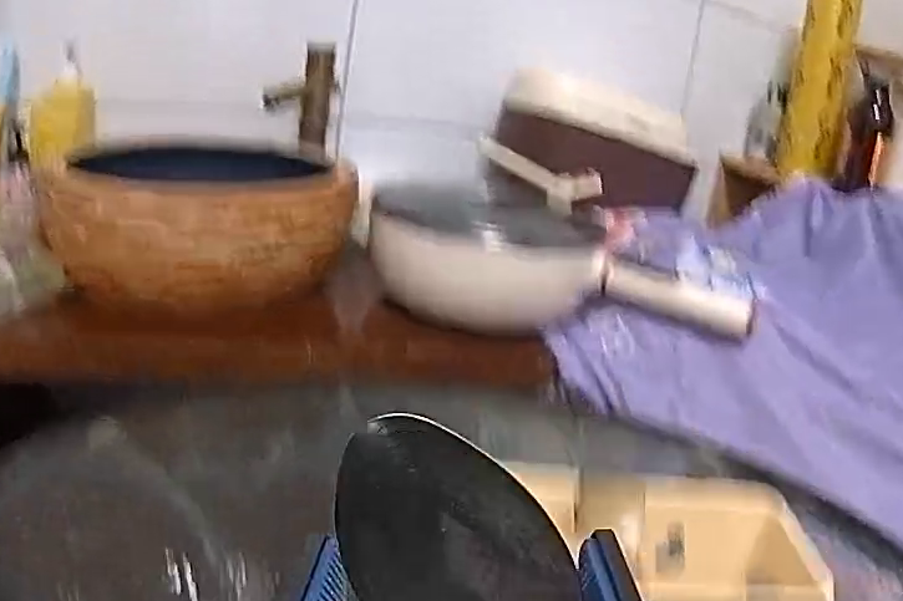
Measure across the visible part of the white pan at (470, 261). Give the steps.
Physical size ≈ 44.2 cm
Opposite edges: (368, 236), (751, 323)
Apparent size = √((751 - 368)² + (323 - 236)²) = 393 px
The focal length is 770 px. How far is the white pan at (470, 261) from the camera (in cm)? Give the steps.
Distance = focal length × physical size / apparent size = 770 × 44.2 / 393 = 86.6 cm
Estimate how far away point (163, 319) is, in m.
0.77
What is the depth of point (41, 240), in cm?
77.6
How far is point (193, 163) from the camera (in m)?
0.98
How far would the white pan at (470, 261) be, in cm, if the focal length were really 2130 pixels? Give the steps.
Distance = focal length × physical size / apparent size = 2130 × 44.2 / 393 = 239.6 cm
